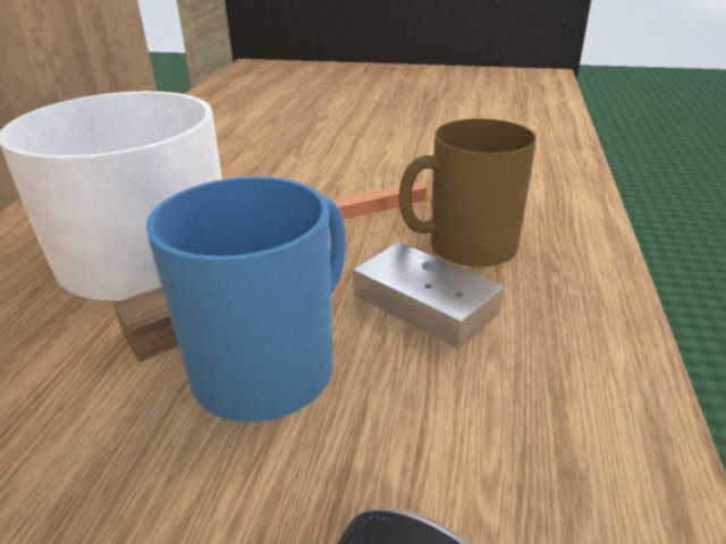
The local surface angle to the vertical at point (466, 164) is 0 deg.
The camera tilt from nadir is 57 deg.
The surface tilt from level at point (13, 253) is 0 deg.
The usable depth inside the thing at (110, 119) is 11 centimetres.
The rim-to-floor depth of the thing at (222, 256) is 10 centimetres.
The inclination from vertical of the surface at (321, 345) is 2 deg.
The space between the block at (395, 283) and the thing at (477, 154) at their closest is 2 centimetres.
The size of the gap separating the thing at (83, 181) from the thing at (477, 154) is 14 centimetres.
